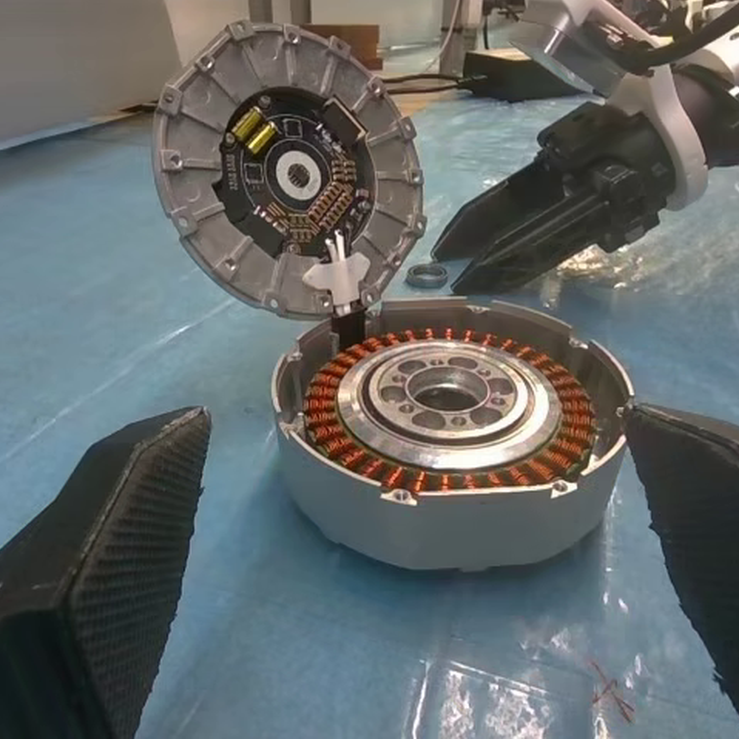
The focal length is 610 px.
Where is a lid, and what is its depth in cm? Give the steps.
Position in the image: (287, 175)
Opposite edges: (186, 66), (391, 276)
Span in the image = sqrt((391 - 186)^2 + (276 - 66)^2) = 293 px
True span ≈ 8.7 cm
Depth = focal length * true span / span in the image = 610 * 8.7 / 293 = 18.1 cm
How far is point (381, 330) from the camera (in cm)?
19.9
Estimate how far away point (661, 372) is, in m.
0.224
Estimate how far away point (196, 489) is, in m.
0.100
